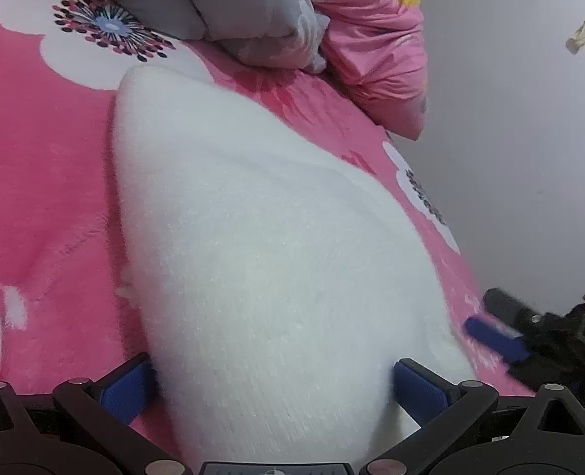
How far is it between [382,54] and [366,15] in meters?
0.089

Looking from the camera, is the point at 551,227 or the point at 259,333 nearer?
the point at 259,333

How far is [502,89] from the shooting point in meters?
1.266

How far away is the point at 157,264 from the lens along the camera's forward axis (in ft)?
0.421

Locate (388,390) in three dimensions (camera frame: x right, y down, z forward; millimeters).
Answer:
(37, 58, 133)

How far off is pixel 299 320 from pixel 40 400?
87 mm

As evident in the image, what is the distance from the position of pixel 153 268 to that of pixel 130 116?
10.2 cm

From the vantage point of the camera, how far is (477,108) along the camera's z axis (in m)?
1.339

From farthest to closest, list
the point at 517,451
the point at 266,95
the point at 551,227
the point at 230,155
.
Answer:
the point at 551,227, the point at 266,95, the point at 230,155, the point at 517,451

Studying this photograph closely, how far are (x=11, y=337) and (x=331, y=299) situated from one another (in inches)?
4.84

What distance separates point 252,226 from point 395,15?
679 mm

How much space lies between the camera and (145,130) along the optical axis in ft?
0.571

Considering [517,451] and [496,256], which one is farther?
[496,256]

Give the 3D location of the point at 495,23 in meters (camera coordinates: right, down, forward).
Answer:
(0.899, -0.968, 1.295)

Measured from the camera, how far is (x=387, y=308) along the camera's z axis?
0.171 meters

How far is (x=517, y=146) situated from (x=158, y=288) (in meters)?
1.450

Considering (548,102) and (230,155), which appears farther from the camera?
(548,102)

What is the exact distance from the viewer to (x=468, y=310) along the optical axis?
0.467m

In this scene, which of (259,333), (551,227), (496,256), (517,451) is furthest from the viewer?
(496,256)

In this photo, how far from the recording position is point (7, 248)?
120mm

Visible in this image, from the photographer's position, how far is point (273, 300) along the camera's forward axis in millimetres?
127

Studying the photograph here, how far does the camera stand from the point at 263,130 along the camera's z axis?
234 millimetres

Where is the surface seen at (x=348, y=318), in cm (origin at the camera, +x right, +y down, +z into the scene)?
(2.2, 3.2, 14.6)
